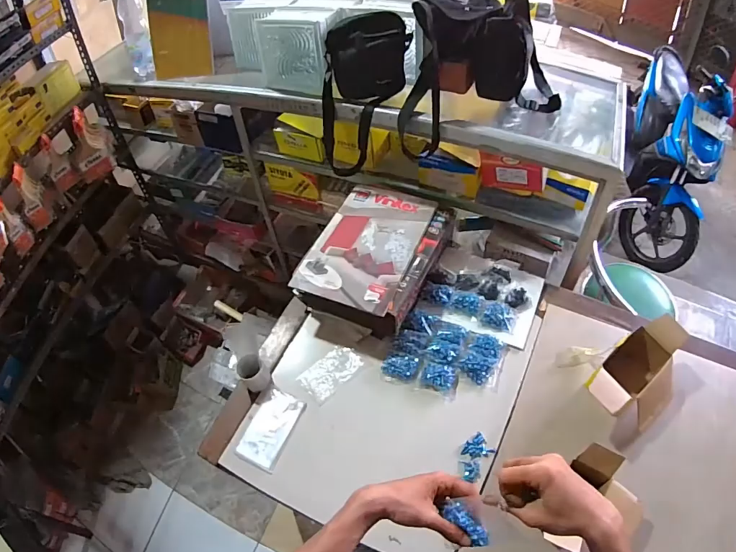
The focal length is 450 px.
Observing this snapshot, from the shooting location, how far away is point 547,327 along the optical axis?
904 mm

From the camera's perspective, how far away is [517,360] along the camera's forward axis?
865 mm

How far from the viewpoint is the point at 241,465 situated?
0.777m

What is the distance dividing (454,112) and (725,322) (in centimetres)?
176.9

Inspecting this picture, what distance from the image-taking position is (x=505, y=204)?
3.573 ft

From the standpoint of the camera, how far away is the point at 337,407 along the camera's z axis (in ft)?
2.764

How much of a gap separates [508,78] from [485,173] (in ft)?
0.784

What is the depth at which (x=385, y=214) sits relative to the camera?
3.284ft

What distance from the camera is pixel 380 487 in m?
0.451

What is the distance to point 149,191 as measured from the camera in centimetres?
177.7

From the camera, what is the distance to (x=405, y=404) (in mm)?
829

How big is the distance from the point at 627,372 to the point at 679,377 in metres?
0.156

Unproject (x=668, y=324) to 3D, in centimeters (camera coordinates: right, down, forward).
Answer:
(64.6, 10.5, 79.7)

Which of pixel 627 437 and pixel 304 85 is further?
pixel 304 85

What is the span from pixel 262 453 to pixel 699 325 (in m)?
1.884

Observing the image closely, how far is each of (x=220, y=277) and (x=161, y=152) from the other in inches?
35.84

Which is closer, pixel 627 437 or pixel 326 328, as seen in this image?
pixel 627 437

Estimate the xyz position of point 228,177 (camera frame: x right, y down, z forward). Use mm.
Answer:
(-593, -411, 1773)

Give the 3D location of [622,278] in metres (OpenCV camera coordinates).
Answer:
(0.955, 0.006, 1.482)

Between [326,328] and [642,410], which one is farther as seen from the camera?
[326,328]

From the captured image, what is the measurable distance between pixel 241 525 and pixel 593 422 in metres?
1.279
